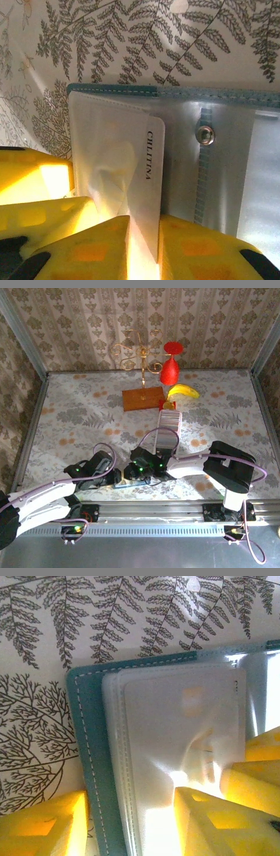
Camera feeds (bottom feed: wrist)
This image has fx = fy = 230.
Gripper-view vertical move to the open teal card holder @ [87, 751]	up
camera depth of the open teal card holder @ [87, 751] (centimeters)	8.8
the open teal card holder @ [87, 751] lateral position vs fingertips (centimeters; use signs: + is left)	+1.7
